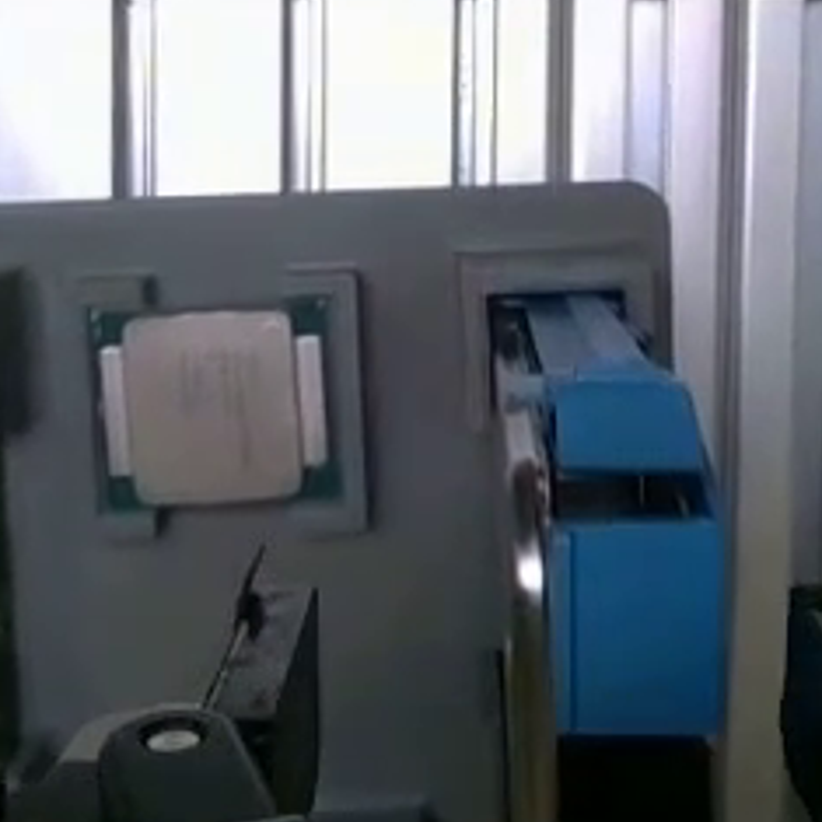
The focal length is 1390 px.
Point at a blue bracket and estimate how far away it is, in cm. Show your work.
Position in the image: (634, 571)
Edges: (554, 522), (715, 506)
Size in the image = sqrt((715 - 554)**2 + (522 - 506)**2) = 162 px
Physical size ~ 2.0 cm
Distance = focal length * physical size / size in the image = 1390 * 2.0 / 162 = 17.2 cm
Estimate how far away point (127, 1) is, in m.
0.319
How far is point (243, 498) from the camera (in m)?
0.302
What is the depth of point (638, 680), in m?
0.164
